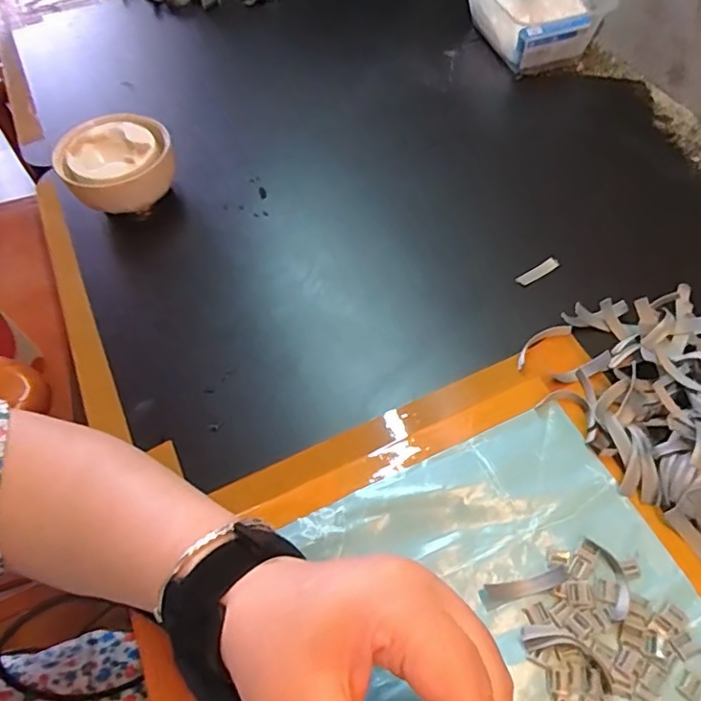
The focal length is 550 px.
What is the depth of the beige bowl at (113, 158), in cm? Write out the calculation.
Edge pixels: (52, 163), (175, 163)
Real span ≈ 10.6 cm
Apparent span = 175 - 52 = 123 px
Depth = focal length * real span / apparent span = 550 * 10.6 / 123 = 47.4 cm
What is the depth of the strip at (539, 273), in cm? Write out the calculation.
Edge pixels: (518, 284), (558, 260)
Real span ≈ 3.6 cm
Apparent span = sqrt((558 - 518)^2 + (284 - 260)^2) = 47 px
Depth = focal length * real span / apparent span = 550 * 3.6 / 47 = 42.1 cm
